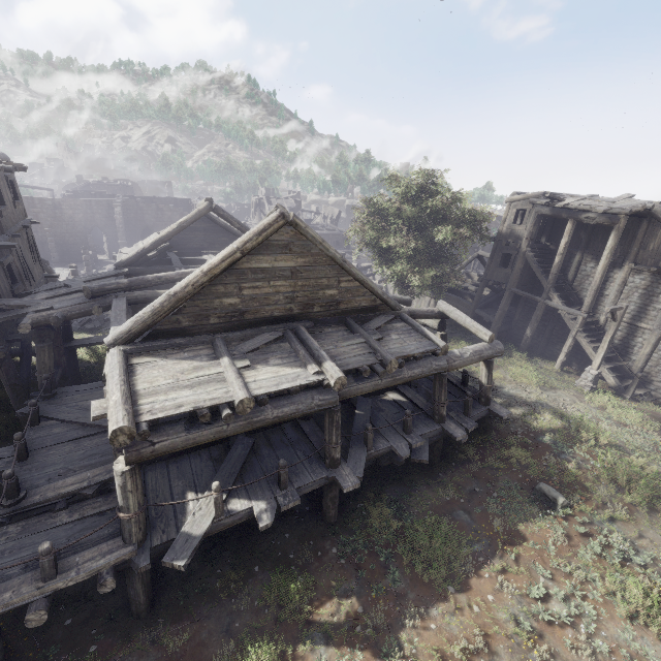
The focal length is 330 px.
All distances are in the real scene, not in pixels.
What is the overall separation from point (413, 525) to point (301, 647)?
3983 mm

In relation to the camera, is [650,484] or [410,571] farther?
[650,484]

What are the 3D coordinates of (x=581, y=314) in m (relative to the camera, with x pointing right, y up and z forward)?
(14.04, 0.89, 18.45)

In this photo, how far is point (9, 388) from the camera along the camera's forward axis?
1122cm

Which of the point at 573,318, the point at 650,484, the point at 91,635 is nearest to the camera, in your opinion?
the point at 91,635

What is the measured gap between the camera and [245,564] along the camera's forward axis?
27.0 ft

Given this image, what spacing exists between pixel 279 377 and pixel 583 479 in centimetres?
962

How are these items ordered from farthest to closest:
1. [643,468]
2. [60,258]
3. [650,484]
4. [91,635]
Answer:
1. [60,258]
2. [643,468]
3. [650,484]
4. [91,635]

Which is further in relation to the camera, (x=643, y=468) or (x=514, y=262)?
(x=514, y=262)

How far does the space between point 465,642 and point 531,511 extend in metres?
4.19

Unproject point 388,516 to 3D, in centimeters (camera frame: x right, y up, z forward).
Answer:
(165, -528, 936)

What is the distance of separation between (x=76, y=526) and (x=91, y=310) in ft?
21.5

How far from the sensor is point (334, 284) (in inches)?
393

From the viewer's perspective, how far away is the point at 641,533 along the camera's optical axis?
27.3ft

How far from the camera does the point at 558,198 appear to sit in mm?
18625

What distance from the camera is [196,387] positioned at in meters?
7.06

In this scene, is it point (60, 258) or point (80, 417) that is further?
point (60, 258)

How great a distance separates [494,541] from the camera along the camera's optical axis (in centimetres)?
855

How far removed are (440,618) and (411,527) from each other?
2.17m

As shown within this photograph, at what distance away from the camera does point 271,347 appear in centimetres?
867

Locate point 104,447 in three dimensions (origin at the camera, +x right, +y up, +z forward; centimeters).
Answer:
(-605, -315, 887)

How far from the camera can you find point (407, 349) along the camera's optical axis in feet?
32.0

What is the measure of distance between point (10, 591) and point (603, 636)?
35.9 ft
